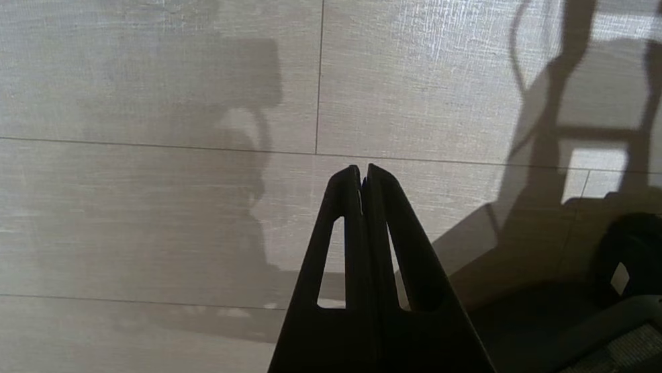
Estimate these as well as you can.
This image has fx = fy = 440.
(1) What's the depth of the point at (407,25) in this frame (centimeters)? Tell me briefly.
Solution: Along the camera's viewing axis, the point at (407,25) is 39.4 cm out.
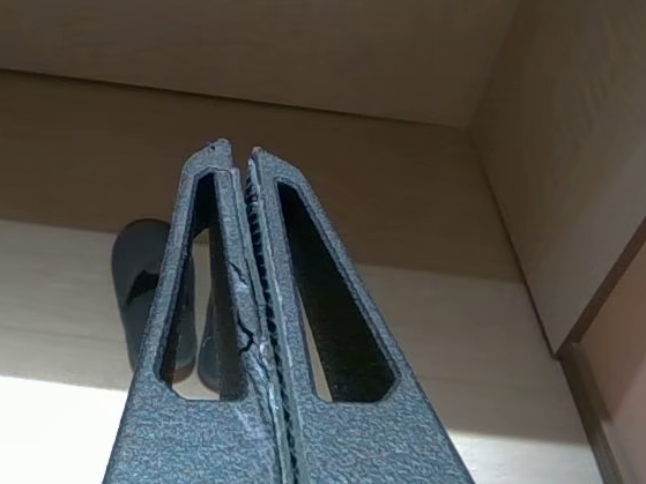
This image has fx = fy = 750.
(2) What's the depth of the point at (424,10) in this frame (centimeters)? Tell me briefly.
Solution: Along the camera's viewing axis, the point at (424,10) is 124.2 cm out.
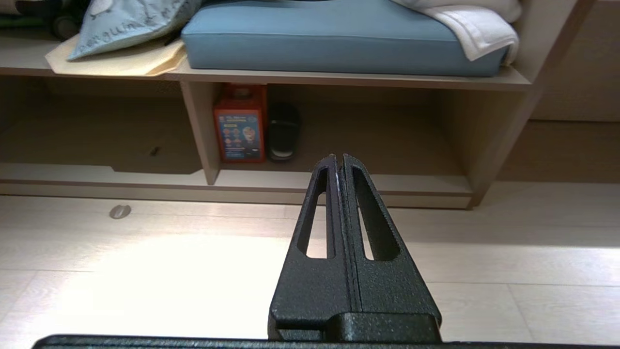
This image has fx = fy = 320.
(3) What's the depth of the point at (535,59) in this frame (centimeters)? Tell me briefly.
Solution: Along the camera's viewing axis, the point at (535,59) is 69.5 cm out.
